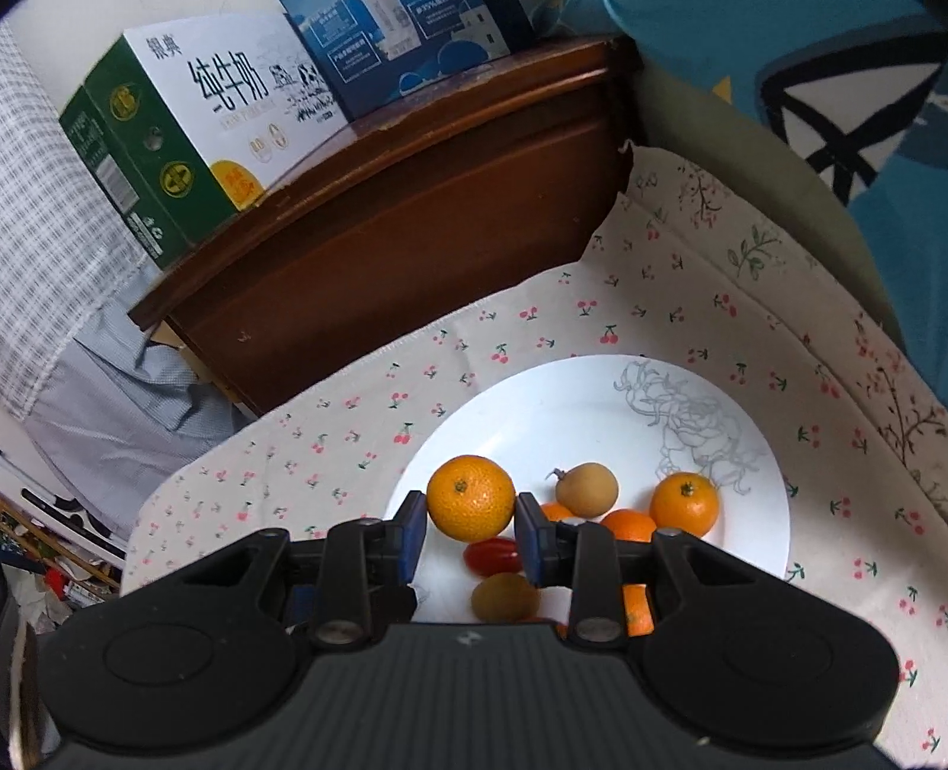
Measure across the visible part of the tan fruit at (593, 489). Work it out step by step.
Physical size ≈ 2.9 cm
Opposite edges: (555, 497), (618, 484)
Size in the image = √((618 − 555)² + (497 − 484)²) = 64 px
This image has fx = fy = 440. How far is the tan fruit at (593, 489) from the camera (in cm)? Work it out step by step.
Distance from the camera = focal length × physical size / size in the image = 440 × 2.9 / 64 = 19.9 cm
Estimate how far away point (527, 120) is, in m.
0.27
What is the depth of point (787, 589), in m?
0.06
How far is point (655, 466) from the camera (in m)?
0.20
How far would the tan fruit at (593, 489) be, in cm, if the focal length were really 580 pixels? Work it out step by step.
Distance from the camera = focal length × physical size / size in the image = 580 × 2.9 / 64 = 26.3 cm
